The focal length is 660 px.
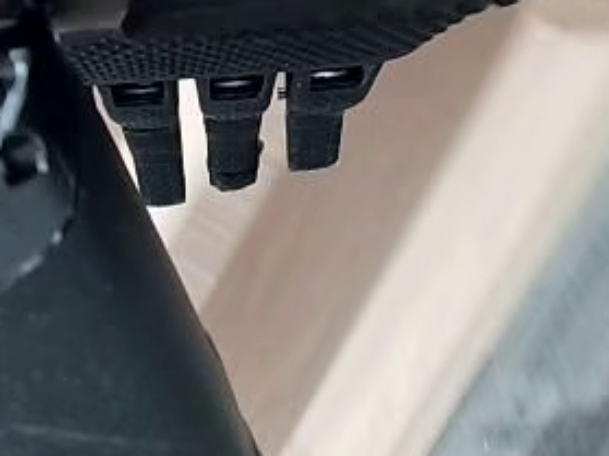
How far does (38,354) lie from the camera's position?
60mm

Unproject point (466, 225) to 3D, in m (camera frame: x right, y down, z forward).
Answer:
(0.140, -0.001, 0.650)

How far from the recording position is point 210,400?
7.5cm

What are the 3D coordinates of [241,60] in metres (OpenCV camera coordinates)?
(-0.007, -0.020, 0.078)

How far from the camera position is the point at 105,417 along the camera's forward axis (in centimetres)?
6.5

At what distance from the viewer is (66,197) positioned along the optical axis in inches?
2.29

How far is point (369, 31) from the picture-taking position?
0.08 meters

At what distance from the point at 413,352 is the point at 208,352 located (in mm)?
591

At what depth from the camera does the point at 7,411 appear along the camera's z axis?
61mm

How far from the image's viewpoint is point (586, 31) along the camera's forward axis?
618 mm

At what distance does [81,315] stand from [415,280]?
24.13 inches

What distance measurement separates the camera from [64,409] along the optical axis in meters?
0.06

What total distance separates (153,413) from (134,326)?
11 mm

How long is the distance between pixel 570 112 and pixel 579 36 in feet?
0.21

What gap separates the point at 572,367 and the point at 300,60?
2.051ft

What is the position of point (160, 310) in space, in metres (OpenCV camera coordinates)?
(-0.015, 0.009, 0.067)

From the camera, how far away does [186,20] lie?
0.06 m
